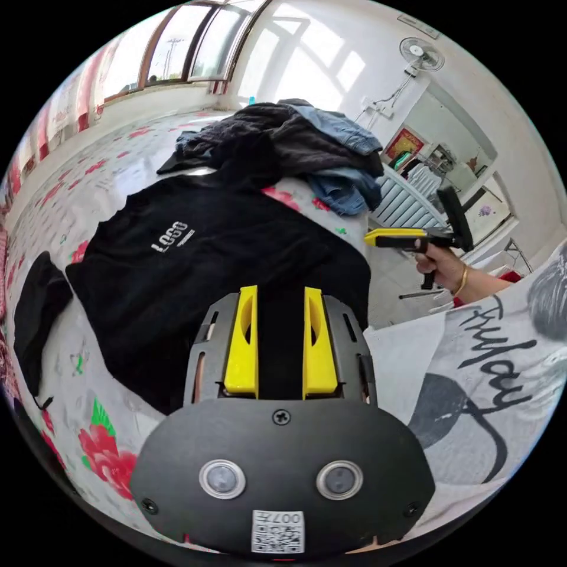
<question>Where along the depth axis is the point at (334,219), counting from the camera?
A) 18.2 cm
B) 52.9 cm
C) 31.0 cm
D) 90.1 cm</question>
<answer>B</answer>
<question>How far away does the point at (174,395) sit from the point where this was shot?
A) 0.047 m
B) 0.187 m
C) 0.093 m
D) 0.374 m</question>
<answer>B</answer>
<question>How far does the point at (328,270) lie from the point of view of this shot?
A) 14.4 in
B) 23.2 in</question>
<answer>A</answer>
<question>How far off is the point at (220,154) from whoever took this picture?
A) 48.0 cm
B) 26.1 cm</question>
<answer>A</answer>
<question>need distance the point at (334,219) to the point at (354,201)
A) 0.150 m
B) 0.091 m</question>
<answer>A</answer>
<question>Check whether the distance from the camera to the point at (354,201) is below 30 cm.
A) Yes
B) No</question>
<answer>B</answer>
